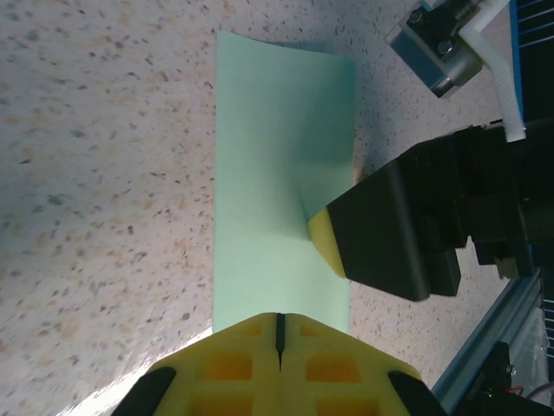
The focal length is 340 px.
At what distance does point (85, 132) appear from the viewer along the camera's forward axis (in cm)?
12.9

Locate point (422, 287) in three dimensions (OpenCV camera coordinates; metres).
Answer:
(0.060, 0.033, 0.138)

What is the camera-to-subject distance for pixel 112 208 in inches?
5.34

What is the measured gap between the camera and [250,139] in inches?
7.07

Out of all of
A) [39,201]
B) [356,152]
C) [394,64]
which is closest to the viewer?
[39,201]

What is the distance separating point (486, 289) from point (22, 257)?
18.52 inches

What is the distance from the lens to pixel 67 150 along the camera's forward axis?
12.5 centimetres

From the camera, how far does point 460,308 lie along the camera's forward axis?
1.190 ft

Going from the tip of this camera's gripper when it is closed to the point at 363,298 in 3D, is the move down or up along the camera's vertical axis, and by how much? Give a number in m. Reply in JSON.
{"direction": "down", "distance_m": 0.033}

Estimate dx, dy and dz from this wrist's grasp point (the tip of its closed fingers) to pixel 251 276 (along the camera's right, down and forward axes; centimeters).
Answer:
(-1.5, 0.3, 8.8)

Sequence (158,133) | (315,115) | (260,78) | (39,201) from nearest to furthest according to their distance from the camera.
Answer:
(39,201)
(158,133)
(260,78)
(315,115)

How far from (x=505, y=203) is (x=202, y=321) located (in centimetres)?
13.9

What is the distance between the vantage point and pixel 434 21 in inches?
5.78

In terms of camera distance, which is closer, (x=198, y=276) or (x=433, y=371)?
(x=198, y=276)

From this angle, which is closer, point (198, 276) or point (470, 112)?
point (198, 276)

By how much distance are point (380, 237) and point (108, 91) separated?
12.7 centimetres

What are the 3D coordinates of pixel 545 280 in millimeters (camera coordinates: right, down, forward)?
(461, 125, 571)

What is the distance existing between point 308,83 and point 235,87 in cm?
5.5

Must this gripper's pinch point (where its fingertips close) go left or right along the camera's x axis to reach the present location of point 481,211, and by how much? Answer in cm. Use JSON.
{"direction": "right", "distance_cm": 7.7}

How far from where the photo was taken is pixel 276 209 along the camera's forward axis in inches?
7.56

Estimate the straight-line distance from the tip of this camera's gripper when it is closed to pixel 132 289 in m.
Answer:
0.08

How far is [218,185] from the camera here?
6.59 inches

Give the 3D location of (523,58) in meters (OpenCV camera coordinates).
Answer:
(0.367, -0.222, 0.497)

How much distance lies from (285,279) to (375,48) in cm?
18.5

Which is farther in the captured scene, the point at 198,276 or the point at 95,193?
the point at 198,276

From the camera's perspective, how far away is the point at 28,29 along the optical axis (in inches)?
4.61

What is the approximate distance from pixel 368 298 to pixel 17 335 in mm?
210
